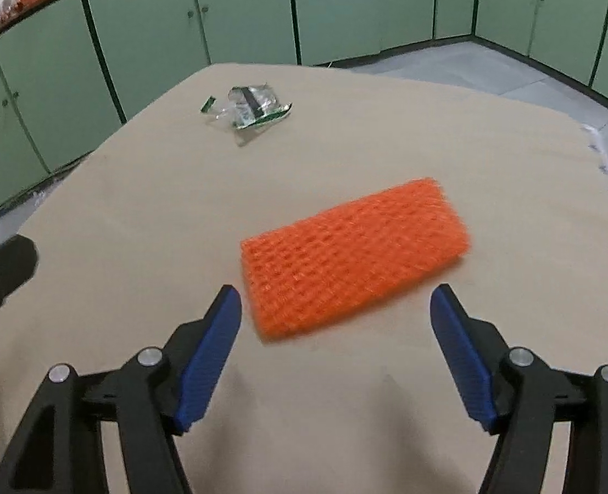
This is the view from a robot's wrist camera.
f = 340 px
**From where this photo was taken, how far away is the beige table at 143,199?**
0.271 m

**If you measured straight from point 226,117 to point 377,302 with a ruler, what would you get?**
0.265 m

